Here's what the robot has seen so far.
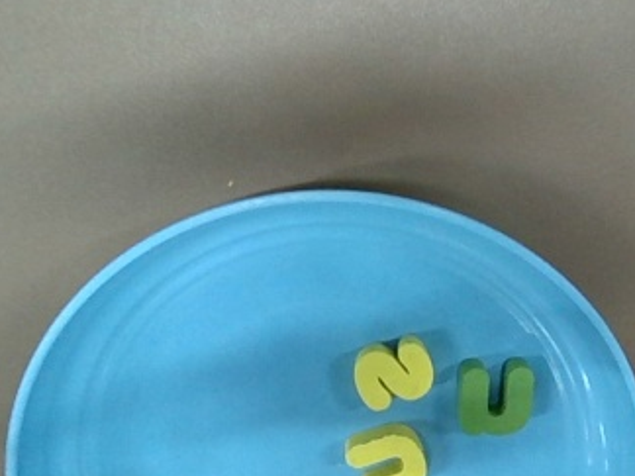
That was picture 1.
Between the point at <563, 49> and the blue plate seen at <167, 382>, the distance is sixteen centimetres.
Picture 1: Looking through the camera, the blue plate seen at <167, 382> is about twenty-four centimetres away.
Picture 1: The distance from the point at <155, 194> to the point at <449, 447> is twelve centimetres.
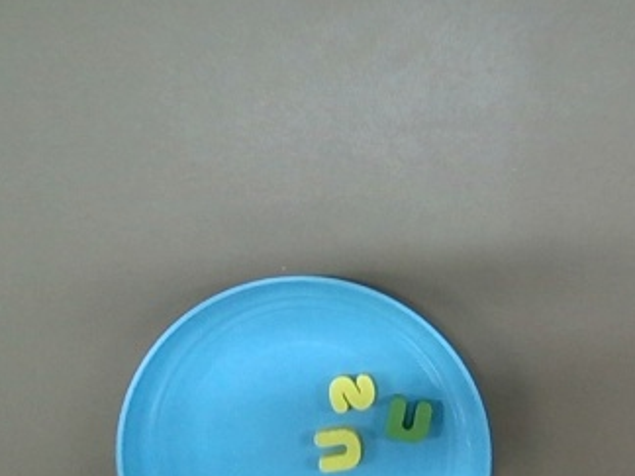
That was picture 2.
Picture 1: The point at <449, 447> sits twenty-five centimetres from the camera.
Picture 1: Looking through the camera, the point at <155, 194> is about twenty-three centimetres away.
